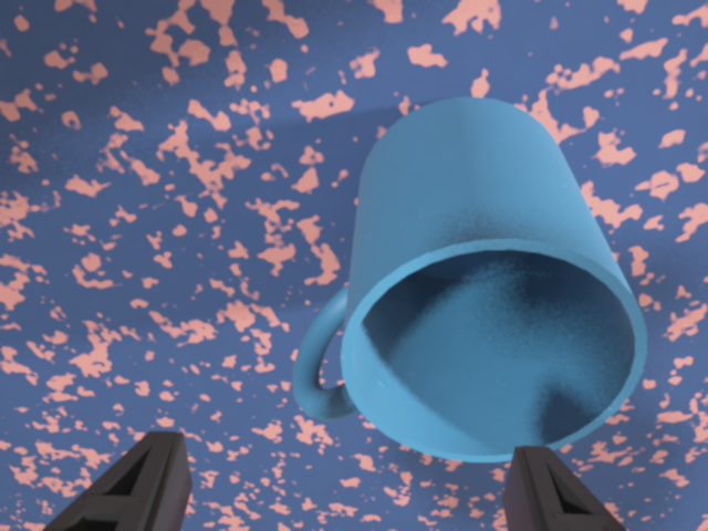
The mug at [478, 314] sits 24.3 centimeters from the camera.
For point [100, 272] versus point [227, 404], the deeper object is point [227, 404].
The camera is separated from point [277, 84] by 22.5 centimeters.
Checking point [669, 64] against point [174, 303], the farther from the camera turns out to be point [174, 303].
